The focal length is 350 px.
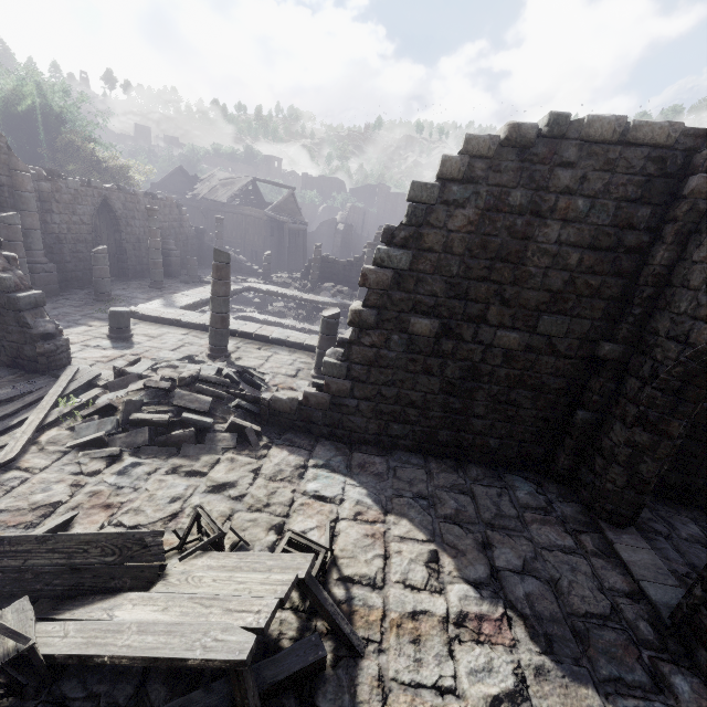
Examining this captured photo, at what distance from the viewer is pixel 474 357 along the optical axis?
7.35 m

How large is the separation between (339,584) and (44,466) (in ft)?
17.4

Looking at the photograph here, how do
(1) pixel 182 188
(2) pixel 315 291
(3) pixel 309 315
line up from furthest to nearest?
(1) pixel 182 188
(2) pixel 315 291
(3) pixel 309 315

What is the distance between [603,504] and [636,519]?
2.20ft

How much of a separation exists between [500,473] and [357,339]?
172 inches

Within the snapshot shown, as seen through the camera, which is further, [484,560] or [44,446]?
[44,446]

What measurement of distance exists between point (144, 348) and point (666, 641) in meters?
13.2

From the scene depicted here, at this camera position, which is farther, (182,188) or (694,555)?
(182,188)

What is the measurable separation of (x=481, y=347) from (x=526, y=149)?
11.8ft

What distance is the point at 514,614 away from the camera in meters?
4.87

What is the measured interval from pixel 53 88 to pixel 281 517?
3411 centimetres

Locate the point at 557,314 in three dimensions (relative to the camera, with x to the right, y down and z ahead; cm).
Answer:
(393, -76, 682)

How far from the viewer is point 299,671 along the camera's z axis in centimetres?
373

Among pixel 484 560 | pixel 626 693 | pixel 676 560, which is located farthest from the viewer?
pixel 676 560

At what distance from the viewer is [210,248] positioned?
27.0m

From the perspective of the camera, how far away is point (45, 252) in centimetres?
1452

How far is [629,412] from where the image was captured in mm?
6344

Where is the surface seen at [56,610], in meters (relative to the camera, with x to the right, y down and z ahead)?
(-3.37, 2.92, 4.02)

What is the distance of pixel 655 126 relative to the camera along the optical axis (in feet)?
18.5

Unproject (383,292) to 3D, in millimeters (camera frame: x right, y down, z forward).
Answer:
(610, -1231, 7098)

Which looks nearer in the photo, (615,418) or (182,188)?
(615,418)

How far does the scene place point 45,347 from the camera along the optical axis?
8383 millimetres

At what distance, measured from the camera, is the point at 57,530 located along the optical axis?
4.84m
